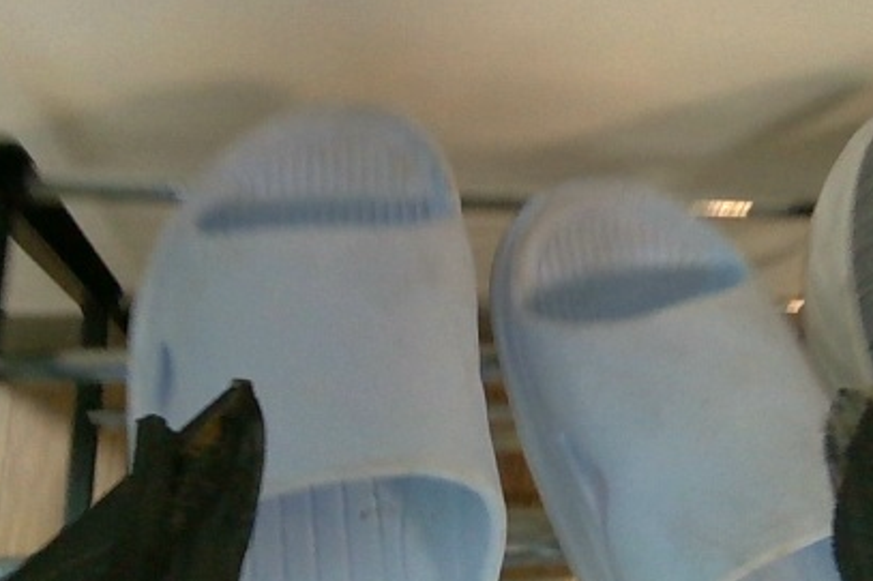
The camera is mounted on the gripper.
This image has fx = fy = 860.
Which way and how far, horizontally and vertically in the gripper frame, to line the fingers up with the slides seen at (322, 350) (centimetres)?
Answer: Left: 4.2 centimetres / down: 5.8 centimetres.
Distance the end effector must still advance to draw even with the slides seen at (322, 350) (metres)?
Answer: 0.086 metres.
